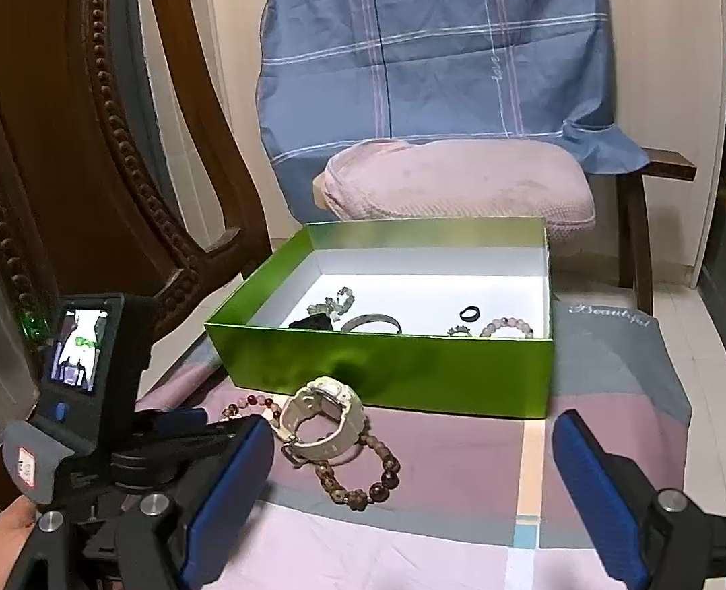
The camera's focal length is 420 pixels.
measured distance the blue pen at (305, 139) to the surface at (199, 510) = blue pen not found
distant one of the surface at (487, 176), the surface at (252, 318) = the surface at (487, 176)
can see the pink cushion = yes
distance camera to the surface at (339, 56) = 99.0 centimeters
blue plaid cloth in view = yes
